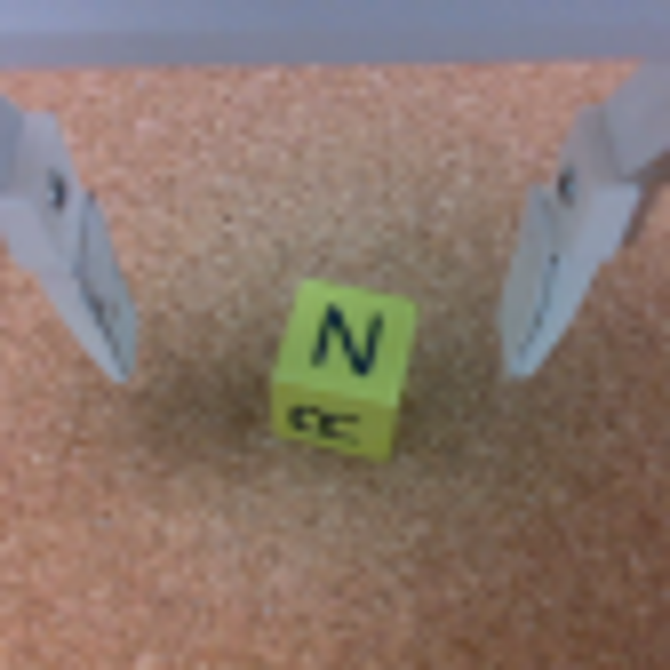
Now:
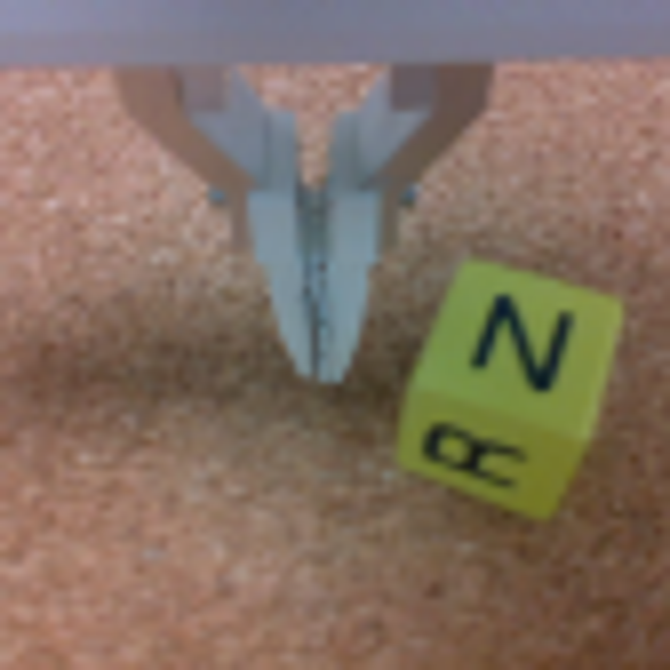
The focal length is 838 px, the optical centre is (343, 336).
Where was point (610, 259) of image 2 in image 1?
[422, 253]
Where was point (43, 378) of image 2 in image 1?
out of view
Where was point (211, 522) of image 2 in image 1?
[143, 495]
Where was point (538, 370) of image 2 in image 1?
[361, 360]
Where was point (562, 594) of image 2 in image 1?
[397, 509]
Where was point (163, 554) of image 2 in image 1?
[110, 523]
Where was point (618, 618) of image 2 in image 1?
[435, 519]
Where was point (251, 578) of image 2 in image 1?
[177, 530]
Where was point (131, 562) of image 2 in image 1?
[87, 532]
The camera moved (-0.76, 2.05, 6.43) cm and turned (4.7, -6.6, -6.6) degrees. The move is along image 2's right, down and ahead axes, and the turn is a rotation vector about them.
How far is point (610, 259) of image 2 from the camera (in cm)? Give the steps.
Match in image 1: (422, 253)
Lens distortion: small
With the camera's turn undone = (422, 253) rotated by (-4.7, 6.6, 6.6) degrees = (525, 336)
Disparity in x = 525 − 610 = -85 px
Pixels from centre = 525 − 343 = 182 px
Depth = (focal length × move right − pixels from centre × move ahead) ÷ disparity = (838 × (-0.76) − 182 × 6.43) ÷ (-85) = (-636.88 − 1170.26) ÷ (-85) = -1807.14 ÷ (-85) = 21.3 cm
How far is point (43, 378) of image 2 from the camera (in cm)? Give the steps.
Match in image 1: out of view, so can't triangulate
Depth ≈ 19.7 cm
